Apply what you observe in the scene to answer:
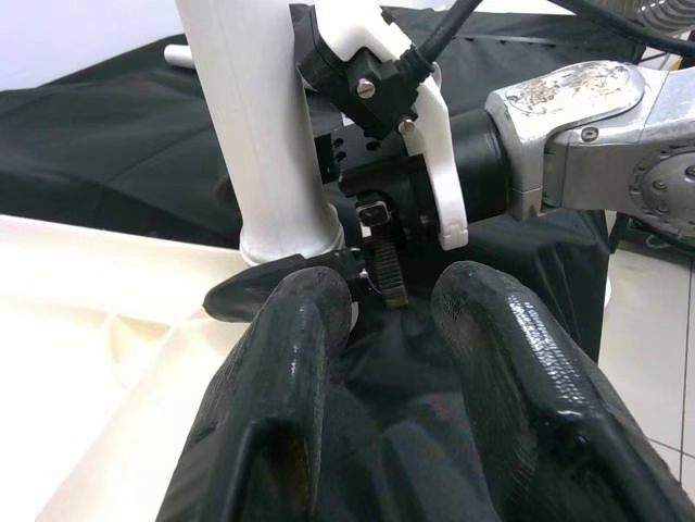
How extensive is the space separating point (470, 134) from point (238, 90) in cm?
9.8

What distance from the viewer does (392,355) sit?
21.9 cm

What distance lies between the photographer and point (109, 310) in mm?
226

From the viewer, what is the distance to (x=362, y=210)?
0.605 ft

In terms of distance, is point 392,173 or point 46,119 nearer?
point 392,173

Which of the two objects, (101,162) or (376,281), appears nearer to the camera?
(376,281)

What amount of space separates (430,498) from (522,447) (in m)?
0.129

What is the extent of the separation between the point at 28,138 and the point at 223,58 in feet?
1.114

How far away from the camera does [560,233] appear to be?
0.255 meters

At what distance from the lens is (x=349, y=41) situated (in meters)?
0.142

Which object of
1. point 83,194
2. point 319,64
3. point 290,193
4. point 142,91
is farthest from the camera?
point 142,91

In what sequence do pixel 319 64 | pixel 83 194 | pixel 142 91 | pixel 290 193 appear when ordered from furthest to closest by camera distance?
pixel 142 91
pixel 83 194
pixel 290 193
pixel 319 64

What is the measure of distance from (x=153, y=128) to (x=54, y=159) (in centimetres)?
8.4

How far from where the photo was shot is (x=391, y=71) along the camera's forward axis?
0.465 ft

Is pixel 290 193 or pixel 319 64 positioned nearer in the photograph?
pixel 319 64

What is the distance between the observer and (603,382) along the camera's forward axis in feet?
0.198

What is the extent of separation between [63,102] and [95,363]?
367mm

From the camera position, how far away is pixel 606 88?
175 millimetres

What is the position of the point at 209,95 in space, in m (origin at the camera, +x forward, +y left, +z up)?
(0.183, 0.061, 0.068)

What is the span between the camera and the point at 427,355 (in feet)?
0.715

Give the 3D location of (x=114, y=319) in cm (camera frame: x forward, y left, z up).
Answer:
(22.1, 12.1, -3.0)

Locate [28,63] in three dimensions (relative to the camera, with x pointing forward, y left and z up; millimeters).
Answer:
(502, 374, 224)

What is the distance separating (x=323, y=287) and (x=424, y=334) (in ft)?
0.487
